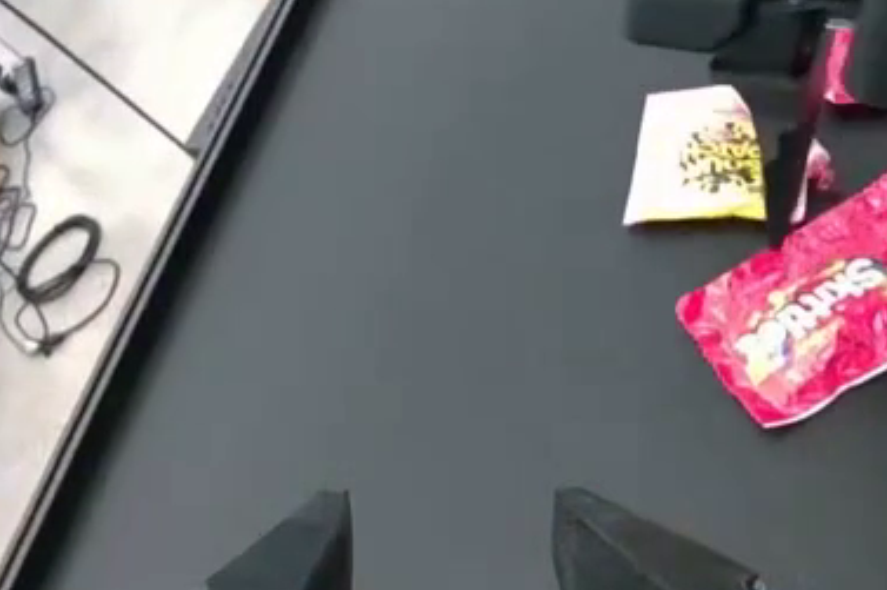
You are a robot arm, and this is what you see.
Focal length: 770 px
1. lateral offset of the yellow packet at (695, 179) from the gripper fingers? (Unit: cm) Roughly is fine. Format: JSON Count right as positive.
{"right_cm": 13}
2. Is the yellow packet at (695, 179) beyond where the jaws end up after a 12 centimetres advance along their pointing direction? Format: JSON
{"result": true}
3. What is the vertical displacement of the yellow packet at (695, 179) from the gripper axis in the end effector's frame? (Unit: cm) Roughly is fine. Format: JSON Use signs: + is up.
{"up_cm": 3}
